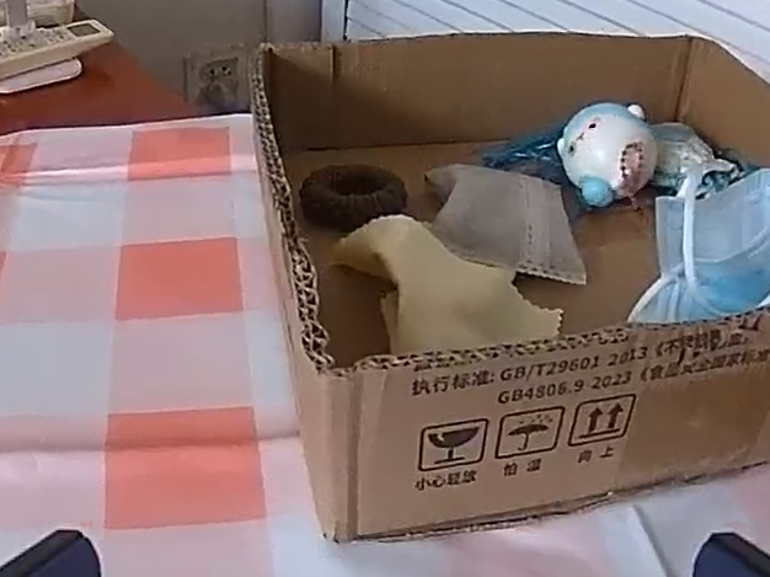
(1) If you traced a finger across the picture starting from its right side, would it hit the blue face mask near (x=734, y=249) after the dark scrunchie?
Solution: no
(2) When the grey mask near (x=513, y=224) is dragged toward the photo's centre, which side of it trails, left or right?
Solution: right
(3) Is the blue face mask near (x=734, y=249) neither left of the centre nor in the exact middle of the photo?
Solution: yes
(4) From the camera's spot, on which side of the dark scrunchie should I tell someone to look for the grey mask near (x=513, y=224), right or left?
Solution: right
(5) Which side edge, right or left, would the blue-white plush doll leave the frame through if it took the longest horizontal path out?
Solution: left
